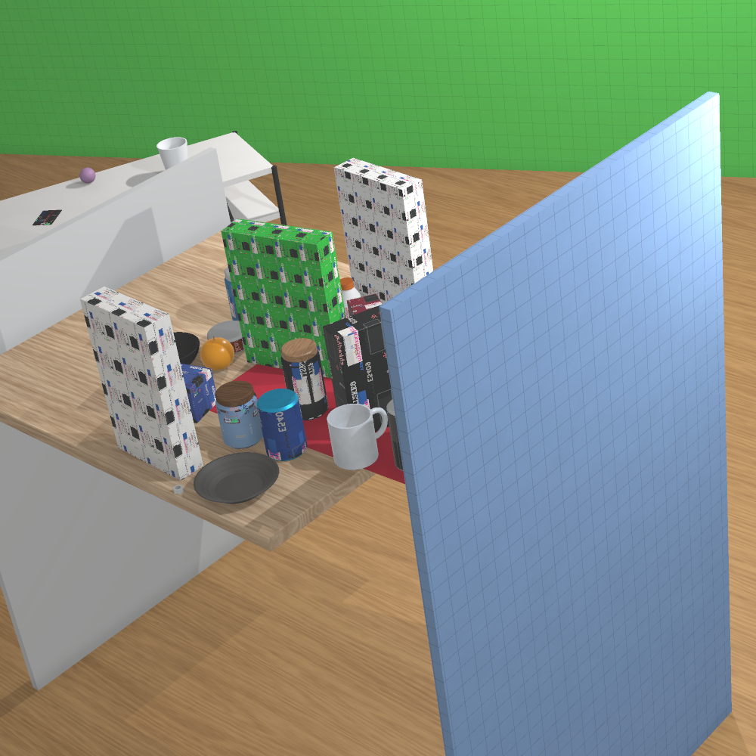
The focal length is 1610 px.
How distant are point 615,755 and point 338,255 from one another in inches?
104.41

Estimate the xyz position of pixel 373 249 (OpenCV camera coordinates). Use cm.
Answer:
(-0.8, -25.6, 319.5)

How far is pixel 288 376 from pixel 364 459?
9.10 inches

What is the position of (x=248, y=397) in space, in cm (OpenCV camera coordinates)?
(-22.9, 3.4, 284.2)

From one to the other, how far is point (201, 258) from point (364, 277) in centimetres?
47.9

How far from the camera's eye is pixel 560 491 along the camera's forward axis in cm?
257.2

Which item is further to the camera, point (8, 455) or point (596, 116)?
point (596, 116)

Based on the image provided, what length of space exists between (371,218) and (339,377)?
1.543 feet

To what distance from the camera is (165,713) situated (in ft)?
11.56

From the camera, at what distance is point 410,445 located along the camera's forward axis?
7.361 ft

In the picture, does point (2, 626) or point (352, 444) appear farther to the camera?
point (2, 626)

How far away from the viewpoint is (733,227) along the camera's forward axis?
5116 millimetres

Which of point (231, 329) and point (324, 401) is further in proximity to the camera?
point (231, 329)

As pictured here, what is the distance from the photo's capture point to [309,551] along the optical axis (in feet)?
12.97

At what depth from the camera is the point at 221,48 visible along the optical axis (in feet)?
19.19

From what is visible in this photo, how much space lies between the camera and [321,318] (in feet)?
9.79

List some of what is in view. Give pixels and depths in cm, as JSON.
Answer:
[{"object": "box", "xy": [283, 286], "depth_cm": 299.3}, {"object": "jar", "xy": [305, 376], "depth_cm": 288.5}]

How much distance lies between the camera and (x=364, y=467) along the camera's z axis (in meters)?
2.78
